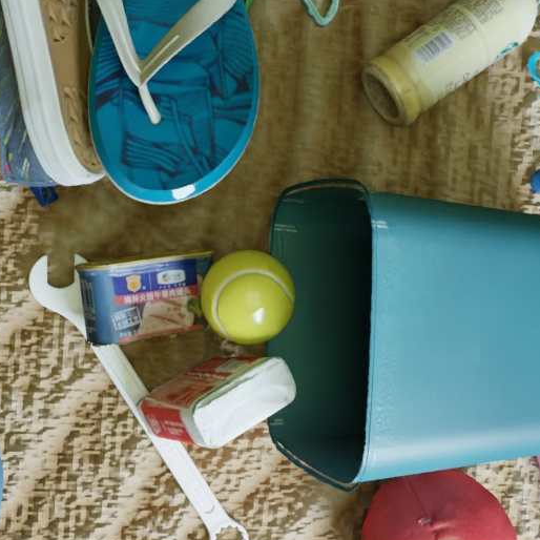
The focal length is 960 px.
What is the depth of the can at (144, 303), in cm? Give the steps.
Endpoints: (77, 277), (212, 263)
Physical span ~ 9.7 cm
Span in the image = sqrt((212 - 77)**2 + (277 - 263)**2) = 136 px
Depth = focal length * physical span / span in the image = 960 * 9.7 / 136 = 68.5 cm
